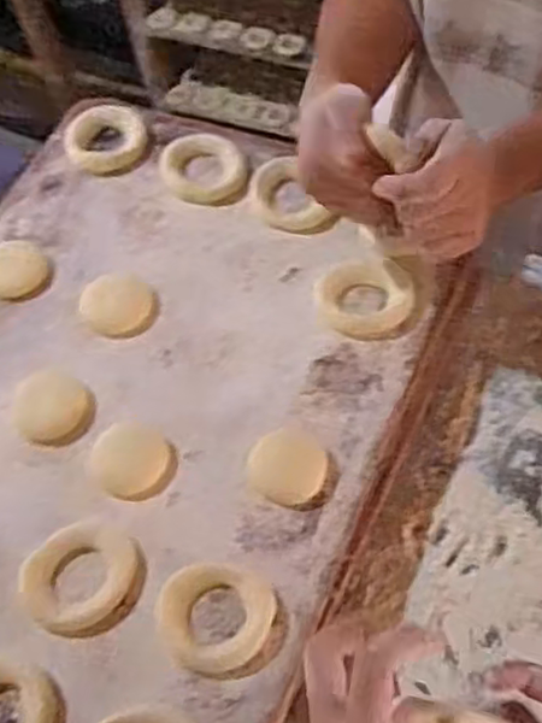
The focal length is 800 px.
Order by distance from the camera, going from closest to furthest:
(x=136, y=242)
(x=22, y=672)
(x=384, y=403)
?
(x=22, y=672) < (x=384, y=403) < (x=136, y=242)

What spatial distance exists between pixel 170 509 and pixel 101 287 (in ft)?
0.688

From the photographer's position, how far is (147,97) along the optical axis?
207.0cm

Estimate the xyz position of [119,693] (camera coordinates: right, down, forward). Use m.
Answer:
(-0.100, 0.223, 0.528)

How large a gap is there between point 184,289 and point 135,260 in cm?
5.7

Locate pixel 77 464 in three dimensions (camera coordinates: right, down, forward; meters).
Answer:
(-0.149, 0.083, 0.633)

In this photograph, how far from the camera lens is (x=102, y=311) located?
27.23 inches

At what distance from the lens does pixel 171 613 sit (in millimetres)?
553

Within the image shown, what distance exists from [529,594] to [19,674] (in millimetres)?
373

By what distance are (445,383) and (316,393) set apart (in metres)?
0.134

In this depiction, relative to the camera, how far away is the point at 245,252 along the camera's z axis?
72.6 centimetres

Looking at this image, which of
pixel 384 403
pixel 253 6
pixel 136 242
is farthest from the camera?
pixel 253 6

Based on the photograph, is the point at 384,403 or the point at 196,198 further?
the point at 196,198

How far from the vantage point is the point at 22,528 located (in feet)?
1.987

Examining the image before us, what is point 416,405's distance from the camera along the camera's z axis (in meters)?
0.689

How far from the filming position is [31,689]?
0.535 m

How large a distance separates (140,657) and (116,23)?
5.777 ft

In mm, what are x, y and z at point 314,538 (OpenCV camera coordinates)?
(33, 131, 576)

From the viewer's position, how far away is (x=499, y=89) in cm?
76.2

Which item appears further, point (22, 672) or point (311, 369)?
point (311, 369)

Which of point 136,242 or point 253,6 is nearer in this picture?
point 136,242

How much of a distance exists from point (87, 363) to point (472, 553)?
35.2 cm

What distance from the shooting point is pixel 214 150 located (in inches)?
31.14
